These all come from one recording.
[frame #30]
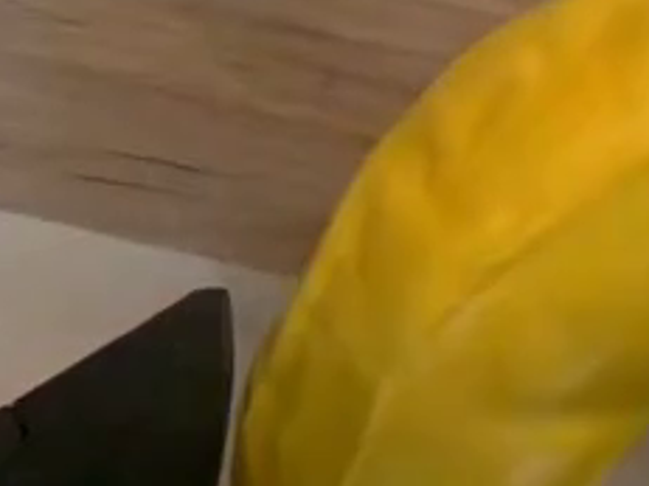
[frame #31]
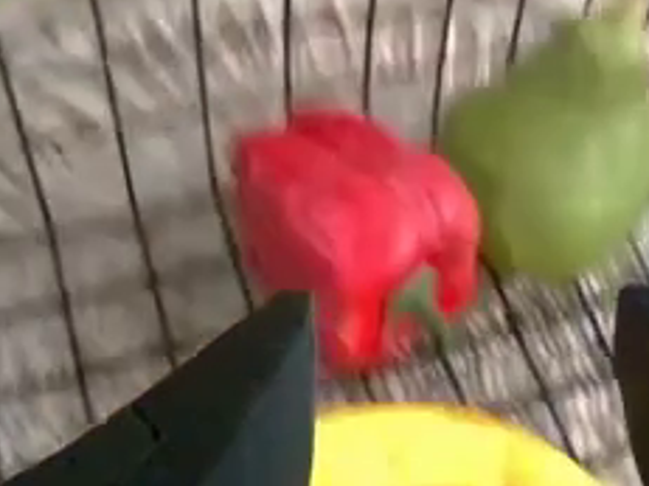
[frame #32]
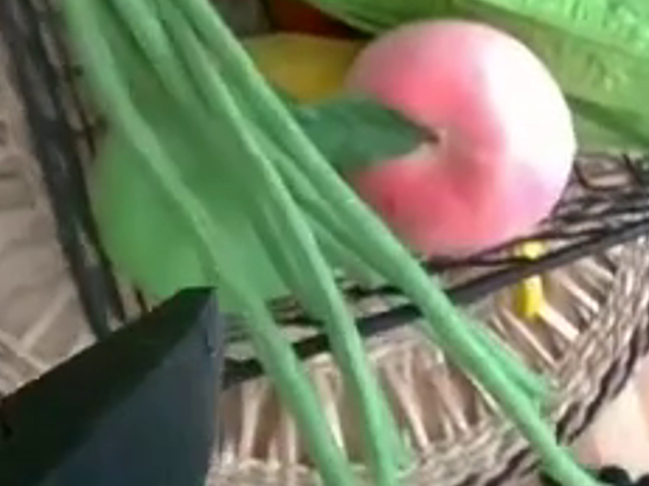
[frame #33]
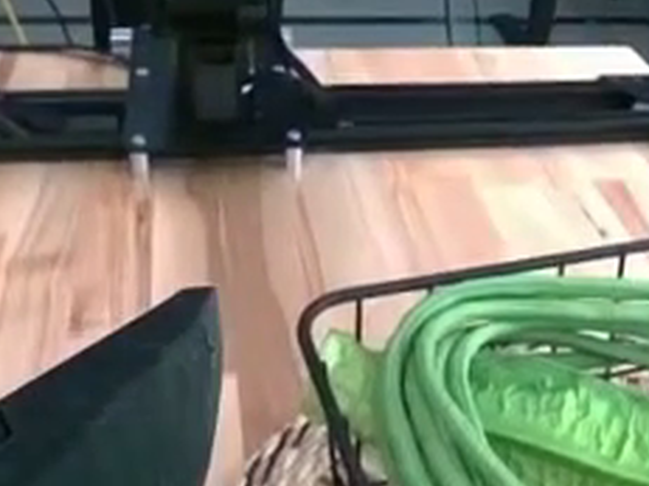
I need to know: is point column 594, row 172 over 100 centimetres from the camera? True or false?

False

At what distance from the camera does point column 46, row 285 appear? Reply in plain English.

Point column 46, row 285 sits 52.2 centimetres from the camera.

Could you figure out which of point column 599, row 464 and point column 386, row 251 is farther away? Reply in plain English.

Between point column 599, row 464 and point column 386, row 251, the greater distance from the camera belongs to point column 386, row 251.

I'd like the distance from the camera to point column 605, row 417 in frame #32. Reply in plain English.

The distance between the camera and point column 605, row 417 in frame #32 comes out to 38.0 centimetres.

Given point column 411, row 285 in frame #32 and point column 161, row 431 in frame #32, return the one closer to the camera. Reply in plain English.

In the comparison between point column 411, row 285 in frame #32 and point column 161, row 431 in frame #32, the closer to the camera is point column 161, row 431 in frame #32.

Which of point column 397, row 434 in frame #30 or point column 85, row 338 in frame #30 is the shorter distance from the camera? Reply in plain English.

Of the two, point column 397, row 434 in frame #30 and point column 85, row 338 in frame #30, the one nearest the camera is point column 397, row 434 in frame #30.

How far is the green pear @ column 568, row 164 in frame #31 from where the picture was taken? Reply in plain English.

In camera coordinates, the green pear @ column 568, row 164 in frame #31 has a depth of 27.4 centimetres.

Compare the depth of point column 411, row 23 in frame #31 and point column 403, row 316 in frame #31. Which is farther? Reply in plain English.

As for point column 411, row 23 in frame #31 and point column 403, row 316 in frame #31, the farther away is point column 411, row 23 in frame #31.

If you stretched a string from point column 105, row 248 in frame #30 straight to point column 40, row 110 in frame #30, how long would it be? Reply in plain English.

In the real scene, point column 105, row 248 in frame #30 and point column 40, row 110 in frame #30 are separated by 1.8 centimetres, point to point.

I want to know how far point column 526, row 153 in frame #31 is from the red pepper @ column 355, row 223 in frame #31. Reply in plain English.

distance from point column 526, row 153 in frame #31 to the red pepper @ column 355, row 223 in frame #31 is roughly 6.1 centimetres

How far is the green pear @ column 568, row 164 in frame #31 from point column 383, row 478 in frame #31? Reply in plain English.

The distance from the green pear @ column 568, row 164 in frame #31 to point column 383, row 478 in frame #31 is 11.8 centimetres.

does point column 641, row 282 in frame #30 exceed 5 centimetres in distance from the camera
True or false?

True

